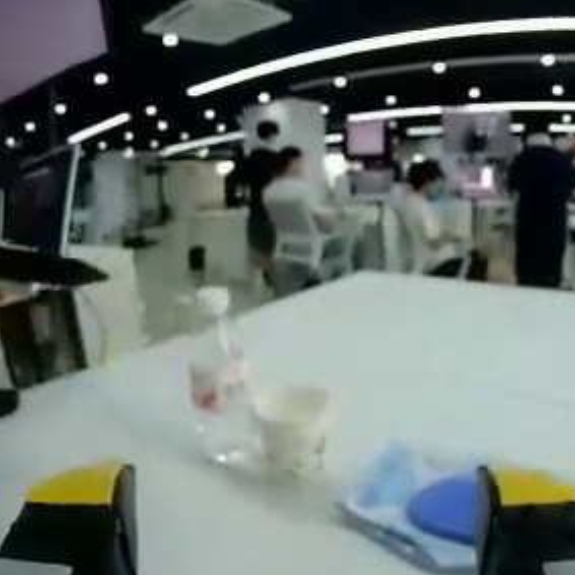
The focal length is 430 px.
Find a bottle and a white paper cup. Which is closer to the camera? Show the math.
Bottle: pixel (218, 362), depth ≈ 40.2 cm
White paper cup: pixel (285, 452), depth ≈ 36.2 cm
Depths: 36.2 < 40.2
Closer to the camera: white paper cup
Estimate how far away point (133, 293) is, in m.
2.138
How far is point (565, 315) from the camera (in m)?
0.804
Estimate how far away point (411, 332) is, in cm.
78.2
